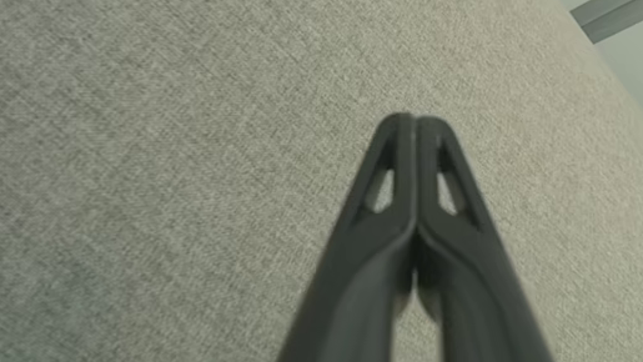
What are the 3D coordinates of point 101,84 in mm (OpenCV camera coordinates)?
(-55, -25, 160)

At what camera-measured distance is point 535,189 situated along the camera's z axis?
0.28m

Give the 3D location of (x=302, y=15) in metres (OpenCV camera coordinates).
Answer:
(-0.007, -0.058, 0.212)

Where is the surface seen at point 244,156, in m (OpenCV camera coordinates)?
(-0.022, -0.007, 0.182)

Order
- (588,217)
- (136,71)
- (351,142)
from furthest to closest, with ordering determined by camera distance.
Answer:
(588,217) → (351,142) → (136,71)

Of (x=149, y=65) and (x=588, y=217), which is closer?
(x=149, y=65)

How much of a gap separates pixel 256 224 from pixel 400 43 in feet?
0.36

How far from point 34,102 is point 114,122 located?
1.9 centimetres

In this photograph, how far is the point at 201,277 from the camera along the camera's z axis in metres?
0.17

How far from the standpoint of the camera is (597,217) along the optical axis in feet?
1.02

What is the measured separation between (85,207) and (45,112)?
0.02m

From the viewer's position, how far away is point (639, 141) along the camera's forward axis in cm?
41.3

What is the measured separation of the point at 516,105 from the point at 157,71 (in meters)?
0.19

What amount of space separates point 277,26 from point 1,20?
8.3cm

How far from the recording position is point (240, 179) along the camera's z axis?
0.18 meters

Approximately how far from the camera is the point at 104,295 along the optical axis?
0.15m

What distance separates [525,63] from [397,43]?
0.11 m

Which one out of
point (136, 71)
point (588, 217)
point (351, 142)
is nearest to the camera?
point (136, 71)

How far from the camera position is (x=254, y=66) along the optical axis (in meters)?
0.19

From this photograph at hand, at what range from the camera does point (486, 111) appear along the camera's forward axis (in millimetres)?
273

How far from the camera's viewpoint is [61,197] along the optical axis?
5.87 inches

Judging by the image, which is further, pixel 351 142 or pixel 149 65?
pixel 351 142
